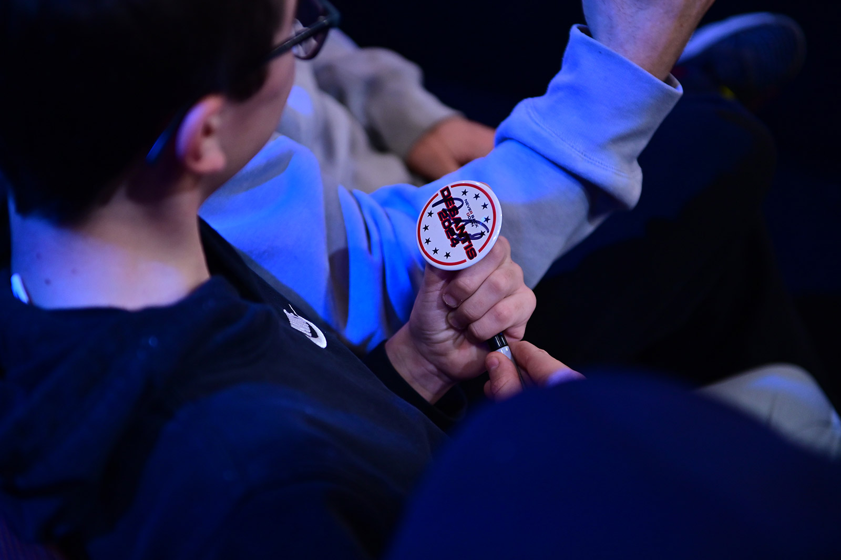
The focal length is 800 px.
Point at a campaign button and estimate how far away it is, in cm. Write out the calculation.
Location: (459, 224)
Opposite edges: (430, 263), (489, 186)
Size in pixels = √((489 − 430)² + (263 − 186)²) = 97 px
True size ≈ 7.6 cm
Depth = focal length × true size / size in pixels = 800 × 7.6 / 97 = 62.7 cm
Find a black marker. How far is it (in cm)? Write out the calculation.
Location: (506, 352)
Opposite edges: (494, 336), (526, 385)
Size in pixels = √((526 − 494)² + (385 − 336)²) = 59 px
True size ≈ 4.8 cm
Depth = focal length × true size / size in pixels = 800 × 4.8 / 59 = 65.1 cm
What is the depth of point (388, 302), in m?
0.758
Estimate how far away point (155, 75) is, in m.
0.443
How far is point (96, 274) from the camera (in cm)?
48.5
